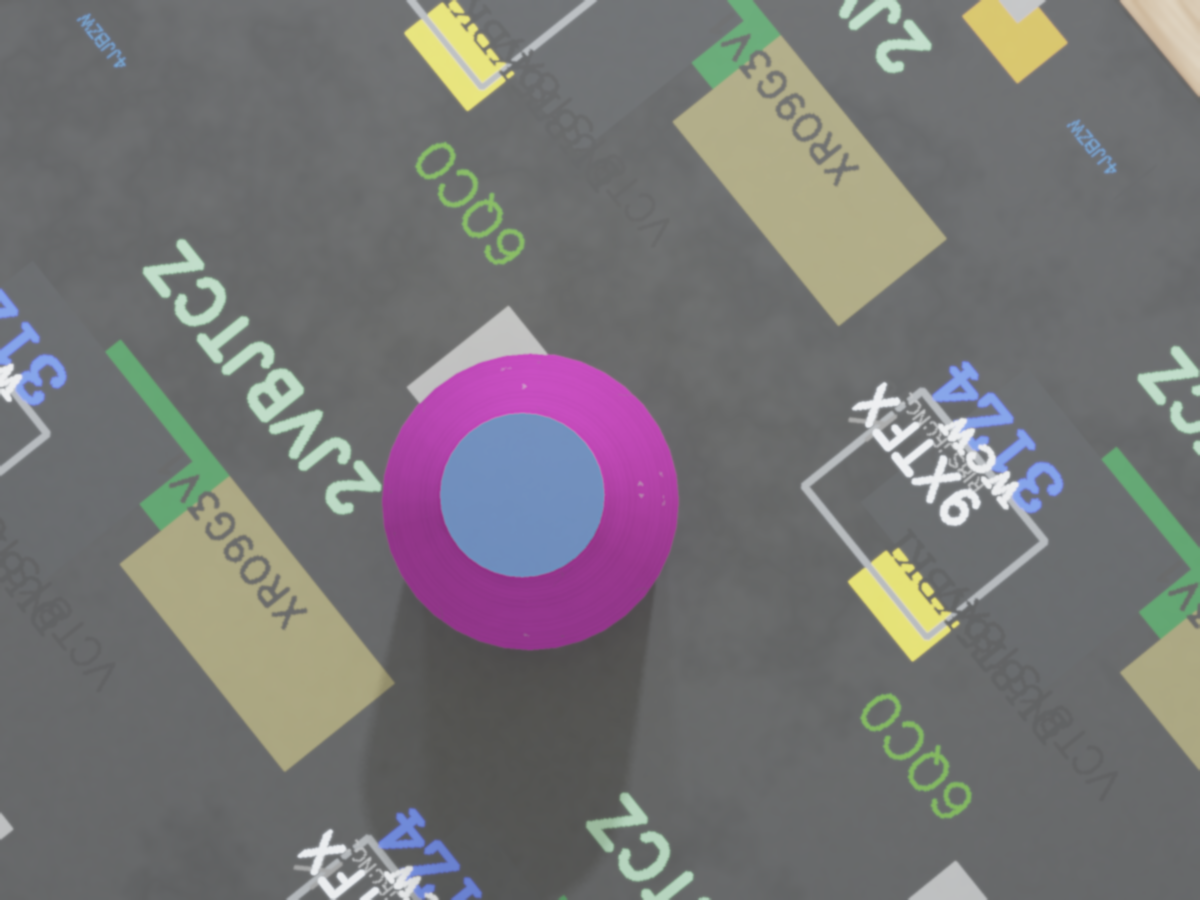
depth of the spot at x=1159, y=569 Roughly 58.5 cm from the viewpoint.
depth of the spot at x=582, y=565 Roughly 45.2 cm from the viewpoint.
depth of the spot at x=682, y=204 Roughly 58.9 cm from the viewpoint.
